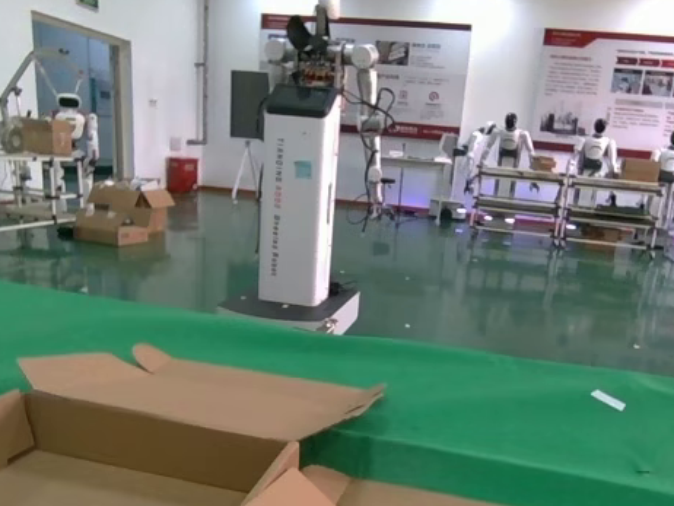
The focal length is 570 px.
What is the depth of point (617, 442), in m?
0.57
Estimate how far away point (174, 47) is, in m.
6.43
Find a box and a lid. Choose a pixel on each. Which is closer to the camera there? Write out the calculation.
Box: at (636, 169), depth: about 564.3 cm
Lid: at (264, 406), depth: about 58.1 cm
Depths: 58.1 < 564.3
Answer: lid
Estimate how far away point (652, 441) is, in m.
0.58
